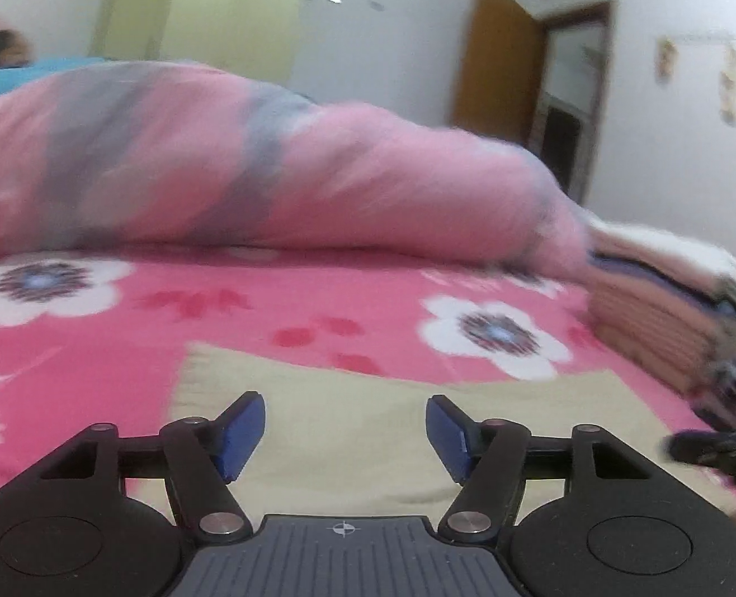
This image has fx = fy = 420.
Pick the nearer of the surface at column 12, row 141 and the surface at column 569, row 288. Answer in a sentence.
The closer one is the surface at column 12, row 141.
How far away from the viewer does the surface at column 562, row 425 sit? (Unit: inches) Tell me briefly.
Maybe 13 inches.
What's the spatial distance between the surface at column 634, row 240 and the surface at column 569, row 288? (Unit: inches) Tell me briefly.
~15 inches
